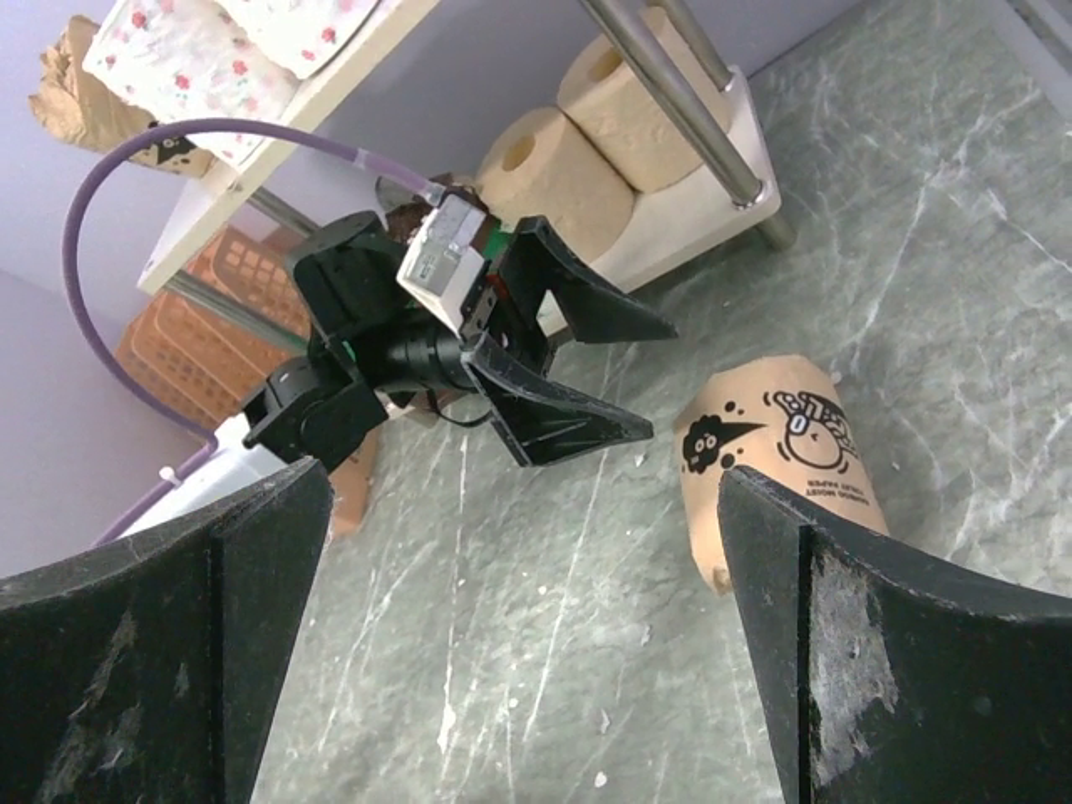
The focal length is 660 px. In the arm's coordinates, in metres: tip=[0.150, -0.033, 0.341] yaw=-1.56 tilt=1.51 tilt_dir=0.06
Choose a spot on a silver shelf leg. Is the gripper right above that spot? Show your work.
Silver shelf leg: at (639, 46)
Going straight down, the gripper lands at: (951, 693)
Gap right in the picture ≈ -0.011 m
Gap up in the picture ≈ 0.360 m
Picture right, in the arm's axes = (cos(yaw), sin(yaw)) = (cos(-1.56), sin(-1.56)) = (0.011, -1.000)
Picture up, in the arm's axes = (-sin(yaw), cos(yaw)) = (1.000, 0.011)
Move = gap right * picture right + gap up * picture up = -0.011 * (0.011, -1.000) + 0.360 * (1.000, 0.011) = (0.360, 0.015) m
Target = tip + move = (0.150, -0.033) + (0.360, 0.015) = (0.510, -0.018) m
Length of the move = sqrt(0.360^2 + 0.015^2) = 0.360 m
Lined up (within 0.02 m)? 0.360 >= 0.02, so no
